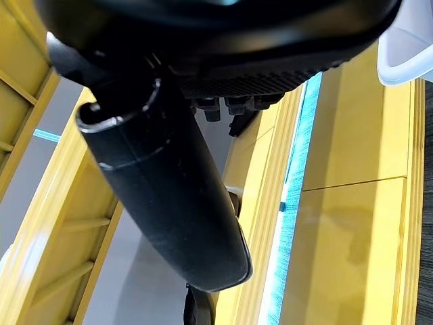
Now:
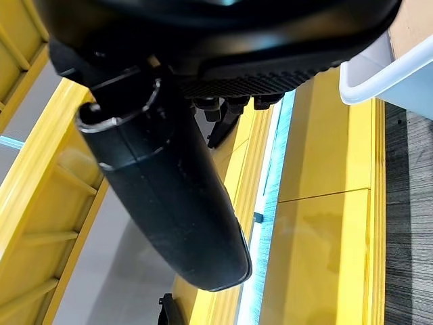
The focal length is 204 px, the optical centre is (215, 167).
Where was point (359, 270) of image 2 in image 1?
[391, 261]
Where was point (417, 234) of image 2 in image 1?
out of view
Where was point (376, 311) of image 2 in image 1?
[408, 302]
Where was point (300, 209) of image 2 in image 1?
[326, 198]
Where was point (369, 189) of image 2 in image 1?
[404, 177]
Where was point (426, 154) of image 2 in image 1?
out of view
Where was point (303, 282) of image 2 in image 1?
[329, 271]
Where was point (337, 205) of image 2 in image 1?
[367, 195]
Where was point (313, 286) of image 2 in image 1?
[340, 275]
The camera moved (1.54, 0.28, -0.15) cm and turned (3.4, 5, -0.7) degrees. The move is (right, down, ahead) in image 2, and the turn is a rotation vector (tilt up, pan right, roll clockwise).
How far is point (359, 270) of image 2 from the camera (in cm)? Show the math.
Same point in image 1: (391, 261)
Lens distortion: small
With the camera's turn undone = (391, 261) rotated by (-3.4, -5, 0.7) degrees = (365, 271)
Shift in x = 365 - 359 = 6 px, too small to triangulate
Depth ~ 49.6 cm
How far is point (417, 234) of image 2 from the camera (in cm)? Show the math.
Same point in image 1: out of view, so can't triangulate
Depth ~ 58.1 cm
